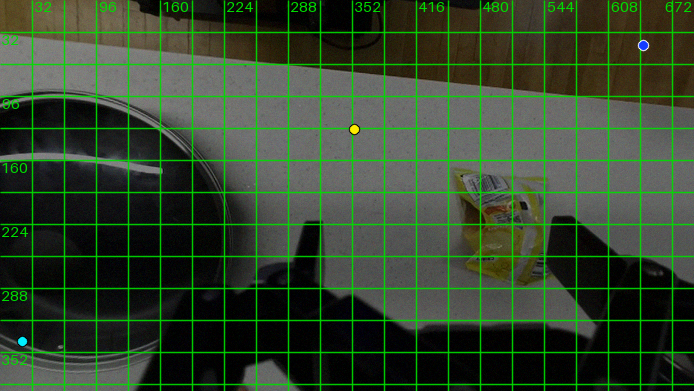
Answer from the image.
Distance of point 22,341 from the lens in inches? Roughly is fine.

~17 inches

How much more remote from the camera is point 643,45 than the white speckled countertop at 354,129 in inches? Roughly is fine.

~38 inches

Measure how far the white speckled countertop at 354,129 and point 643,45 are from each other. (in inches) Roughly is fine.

~59 inches

